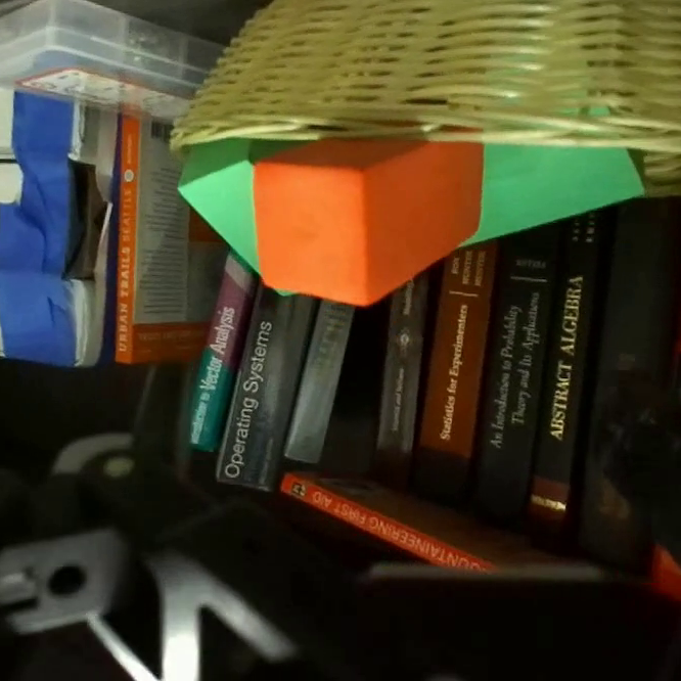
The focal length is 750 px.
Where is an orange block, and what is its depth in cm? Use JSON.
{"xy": [365, 201], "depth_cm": 18.7}
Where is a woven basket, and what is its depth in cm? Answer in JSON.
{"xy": [583, 45], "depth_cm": 20.2}
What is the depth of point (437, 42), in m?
0.221
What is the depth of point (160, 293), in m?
0.497
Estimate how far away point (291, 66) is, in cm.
25.4
